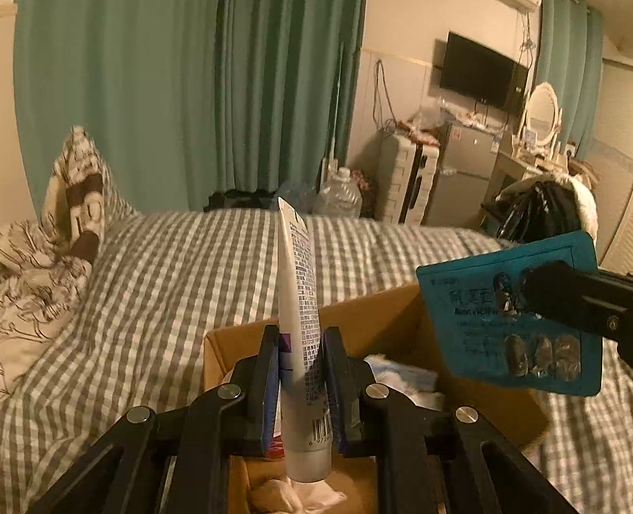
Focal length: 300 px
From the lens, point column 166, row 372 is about twenty-six centimetres away.
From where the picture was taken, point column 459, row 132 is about one hundred fifty-four centimetres away.
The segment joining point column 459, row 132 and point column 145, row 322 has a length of one hundred eighty-three centimetres.
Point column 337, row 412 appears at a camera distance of eight centimetres.
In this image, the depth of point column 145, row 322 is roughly thirty-one centimetres.
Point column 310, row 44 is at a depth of one hundred sixty-two centimetres.
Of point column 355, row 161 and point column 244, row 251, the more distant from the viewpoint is point column 355, row 161.
